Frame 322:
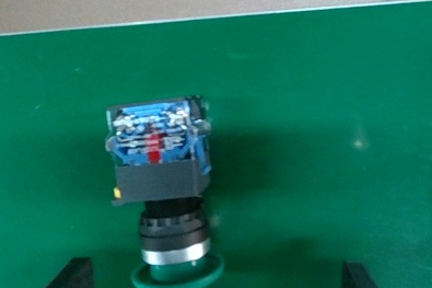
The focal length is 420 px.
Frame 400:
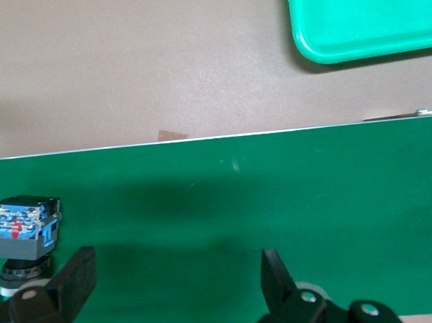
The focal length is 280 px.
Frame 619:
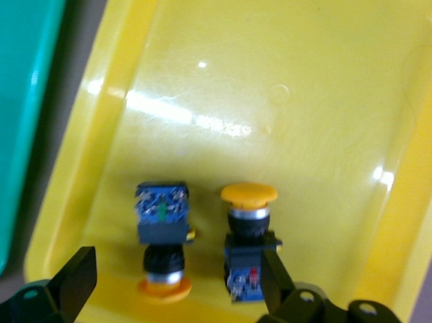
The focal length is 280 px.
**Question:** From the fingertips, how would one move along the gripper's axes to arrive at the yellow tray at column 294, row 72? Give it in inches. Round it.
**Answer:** 3 inches to the right, 4 inches up, 2 inches forward.

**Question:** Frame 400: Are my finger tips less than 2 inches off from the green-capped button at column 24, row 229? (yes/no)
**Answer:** No.

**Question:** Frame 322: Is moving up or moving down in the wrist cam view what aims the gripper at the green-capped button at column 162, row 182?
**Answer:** Up.

